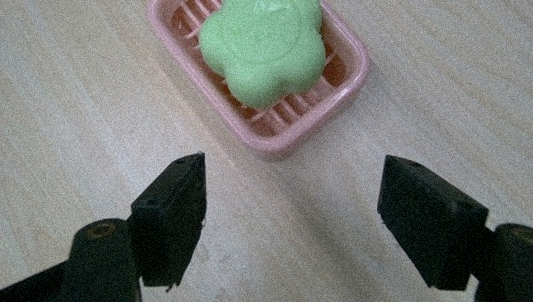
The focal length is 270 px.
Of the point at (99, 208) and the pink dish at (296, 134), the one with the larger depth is the point at (99, 208).
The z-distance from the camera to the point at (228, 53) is 13.1 centimeters.
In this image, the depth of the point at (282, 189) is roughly 17.2 centimeters.
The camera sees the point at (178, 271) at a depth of 7.5 centimeters.
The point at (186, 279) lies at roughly 17.0 centimeters from the camera.
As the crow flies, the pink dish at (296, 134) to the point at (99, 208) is 13.9 centimeters.
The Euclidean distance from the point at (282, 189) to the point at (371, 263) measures 6.9 centimeters.
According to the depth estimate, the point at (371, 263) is 16.3 centimeters from the camera.
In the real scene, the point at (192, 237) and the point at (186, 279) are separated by 10.3 centimeters, point to point.
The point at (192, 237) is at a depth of 8.5 centimeters.
